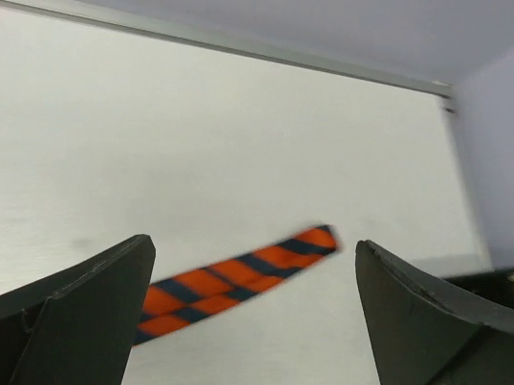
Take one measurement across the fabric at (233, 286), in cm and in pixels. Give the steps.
Physical span ≈ 4.9 cm
Opposite edges: (224, 261), (239, 302)
Span in pixels = sqrt((239 - 224)^2 + (302 - 261)^2) = 44 px
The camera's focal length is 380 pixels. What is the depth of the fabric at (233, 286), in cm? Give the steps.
Distance = focal length * physical span / span in pixels = 380 * 4.9 / 44 = 42.3 cm
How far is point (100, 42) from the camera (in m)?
0.440
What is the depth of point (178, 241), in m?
0.419
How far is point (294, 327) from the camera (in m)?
0.453
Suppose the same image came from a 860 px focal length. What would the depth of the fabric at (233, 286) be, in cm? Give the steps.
Distance = focal length * physical span / span in pixels = 860 * 4.9 / 44 = 95.8 cm
